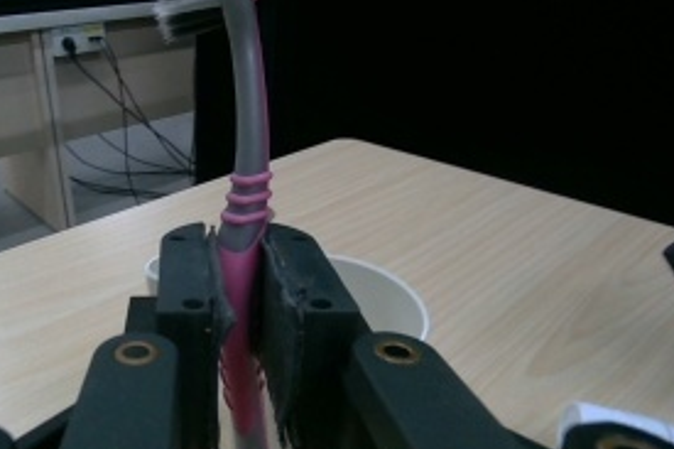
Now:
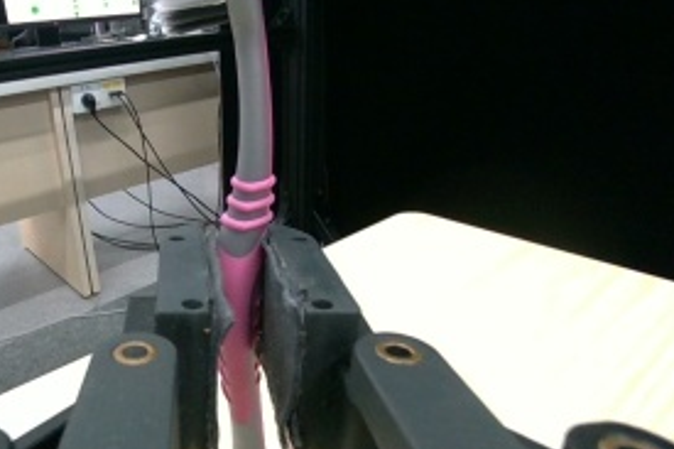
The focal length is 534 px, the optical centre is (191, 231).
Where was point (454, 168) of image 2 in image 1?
[405, 119]
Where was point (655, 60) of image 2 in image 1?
[575, 24]
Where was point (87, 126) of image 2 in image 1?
[66, 69]
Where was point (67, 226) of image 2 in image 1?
[45, 167]
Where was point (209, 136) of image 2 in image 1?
[184, 85]
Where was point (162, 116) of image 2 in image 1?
[140, 63]
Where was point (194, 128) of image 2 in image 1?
[170, 77]
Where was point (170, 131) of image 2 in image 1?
[147, 78]
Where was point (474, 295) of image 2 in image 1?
[373, 195]
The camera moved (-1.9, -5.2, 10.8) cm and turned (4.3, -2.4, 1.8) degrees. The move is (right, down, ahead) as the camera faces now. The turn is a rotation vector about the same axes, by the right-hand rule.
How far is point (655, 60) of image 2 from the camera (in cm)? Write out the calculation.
In image 1: (575, 24)
Lens distortion: small
Without the rotation = (575, 24) rotated by (-4.3, 2.4, -1.8) degrees = (593, 51)
Disparity in x = 593 - 655 = -62 px
Pixels from centre = 593 - 191 = 402 px
Depth = (focal length · move right - pixels from centre · move ahead) / disparity = (534 · (-1.9) - 402 · 10.8) / (-62) = (-1014.6 - 4341.6) / (-62) = -5356.2 / (-62) = 86.4 cm
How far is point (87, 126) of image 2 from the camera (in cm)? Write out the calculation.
In image 1: (66, 69)
Lens distortion: small
Without the rotation = (66, 69) rotated by (-4.3, 2.4, -1.8) degrees = (87, 117)
Disparity in y = 117 - 126 = -9 px, too small to triangulate
Depth ≈ 163.4 cm
